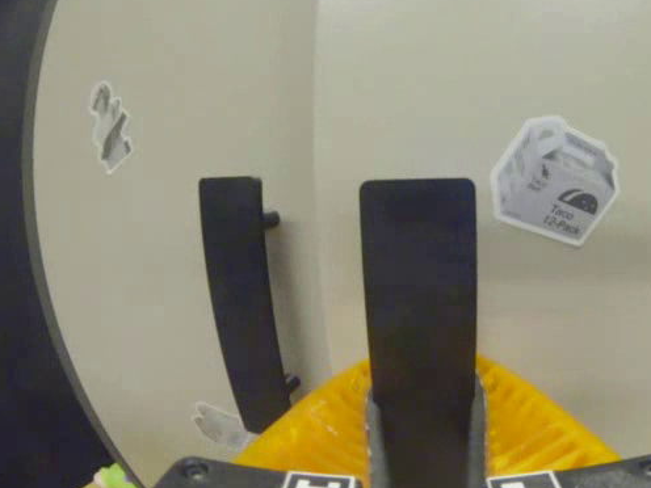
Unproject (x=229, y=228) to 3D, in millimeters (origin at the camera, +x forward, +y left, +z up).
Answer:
(165, 39, 6)

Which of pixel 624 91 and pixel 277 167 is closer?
pixel 624 91

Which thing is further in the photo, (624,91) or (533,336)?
(533,336)

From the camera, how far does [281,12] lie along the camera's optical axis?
0.178 meters

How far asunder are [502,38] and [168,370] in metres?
0.273

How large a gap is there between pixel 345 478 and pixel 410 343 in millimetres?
53

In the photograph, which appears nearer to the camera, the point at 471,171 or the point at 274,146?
the point at 471,171

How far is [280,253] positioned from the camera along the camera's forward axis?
7.98 inches

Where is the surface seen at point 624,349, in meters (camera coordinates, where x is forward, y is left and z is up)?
(0.148, -0.128, -0.059)

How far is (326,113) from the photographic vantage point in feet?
0.535

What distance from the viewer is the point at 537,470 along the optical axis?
73 mm

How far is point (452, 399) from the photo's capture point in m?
0.117

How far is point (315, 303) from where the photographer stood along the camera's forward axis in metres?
0.202

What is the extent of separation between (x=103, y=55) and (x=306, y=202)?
17.9cm

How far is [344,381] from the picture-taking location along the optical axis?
0.134 meters

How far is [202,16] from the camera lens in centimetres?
19.1

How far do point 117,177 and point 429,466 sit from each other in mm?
226

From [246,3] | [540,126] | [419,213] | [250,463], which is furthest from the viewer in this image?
[246,3]

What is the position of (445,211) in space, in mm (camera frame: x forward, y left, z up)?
(110, -32, 10)

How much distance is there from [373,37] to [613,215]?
0.129 meters

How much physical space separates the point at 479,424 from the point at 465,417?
18mm

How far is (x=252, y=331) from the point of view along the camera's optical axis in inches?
6.83

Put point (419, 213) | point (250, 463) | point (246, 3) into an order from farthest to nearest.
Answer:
1. point (246, 3)
2. point (419, 213)
3. point (250, 463)
